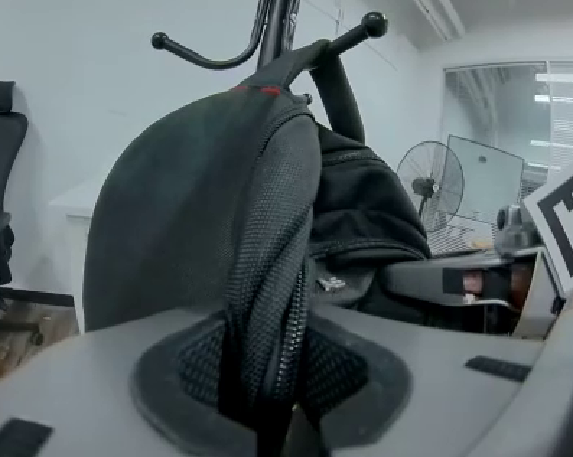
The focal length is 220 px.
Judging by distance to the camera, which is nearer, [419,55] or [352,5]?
[352,5]

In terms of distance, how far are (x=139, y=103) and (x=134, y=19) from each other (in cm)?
43.0

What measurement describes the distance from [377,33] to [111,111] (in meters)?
1.075

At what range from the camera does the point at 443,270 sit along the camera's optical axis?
144mm

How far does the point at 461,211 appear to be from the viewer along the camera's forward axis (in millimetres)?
2330

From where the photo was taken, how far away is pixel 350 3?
45.57 inches

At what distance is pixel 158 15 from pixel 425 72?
251.8 centimetres

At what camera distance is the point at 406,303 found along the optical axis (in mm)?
173

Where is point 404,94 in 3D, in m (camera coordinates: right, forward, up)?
(1.199, 1.774, 1.256)

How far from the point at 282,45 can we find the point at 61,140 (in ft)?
3.529

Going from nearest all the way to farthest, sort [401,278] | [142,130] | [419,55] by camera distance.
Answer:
[401,278] → [142,130] → [419,55]

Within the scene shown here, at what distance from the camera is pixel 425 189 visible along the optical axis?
66.46 inches

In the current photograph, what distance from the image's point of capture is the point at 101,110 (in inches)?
26.06

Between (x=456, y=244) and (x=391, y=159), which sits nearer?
(x=391, y=159)

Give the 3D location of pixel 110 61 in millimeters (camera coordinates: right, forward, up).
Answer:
(-772, 598, 719)

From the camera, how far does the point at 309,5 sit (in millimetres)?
1008

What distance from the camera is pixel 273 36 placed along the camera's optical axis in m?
0.163

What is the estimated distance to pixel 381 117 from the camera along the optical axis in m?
1.669

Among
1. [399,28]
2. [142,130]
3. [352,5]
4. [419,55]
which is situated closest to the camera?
[142,130]

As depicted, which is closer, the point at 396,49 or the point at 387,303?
the point at 387,303

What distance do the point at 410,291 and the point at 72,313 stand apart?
144.1cm

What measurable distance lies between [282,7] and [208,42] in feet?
3.393

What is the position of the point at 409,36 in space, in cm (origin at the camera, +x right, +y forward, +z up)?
(136.9, 162.2, 192.4)
